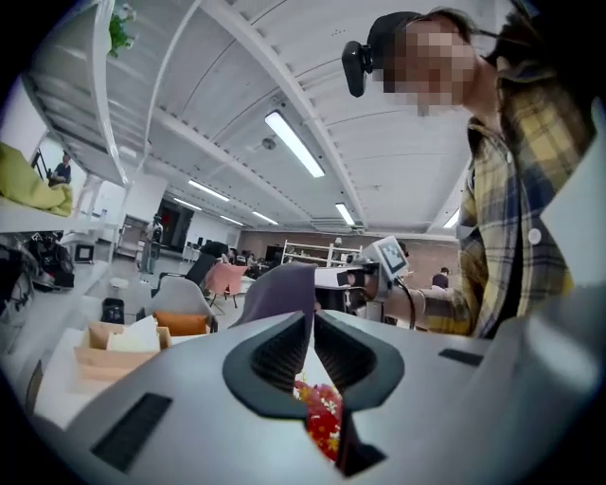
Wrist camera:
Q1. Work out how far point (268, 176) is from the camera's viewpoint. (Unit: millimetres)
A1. 3080 mm.

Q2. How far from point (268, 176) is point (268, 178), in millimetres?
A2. 68 mm.

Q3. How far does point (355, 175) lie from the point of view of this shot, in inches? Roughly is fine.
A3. 97 in.

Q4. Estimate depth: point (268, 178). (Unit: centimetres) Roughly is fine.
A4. 314 cm.

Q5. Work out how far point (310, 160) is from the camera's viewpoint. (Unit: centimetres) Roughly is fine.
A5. 185 cm.

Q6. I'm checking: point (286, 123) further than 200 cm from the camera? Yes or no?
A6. No.

